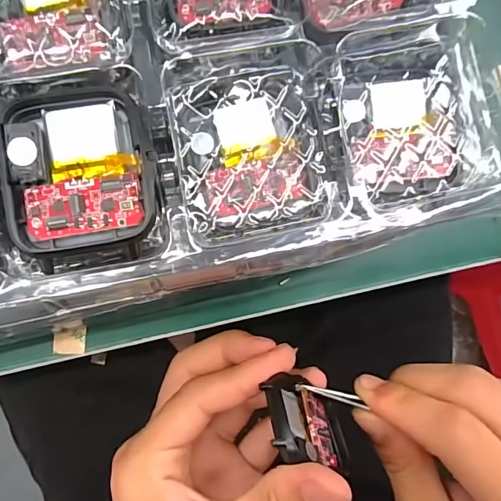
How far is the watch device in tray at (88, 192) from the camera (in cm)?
11.6
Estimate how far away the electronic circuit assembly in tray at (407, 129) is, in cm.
13.6
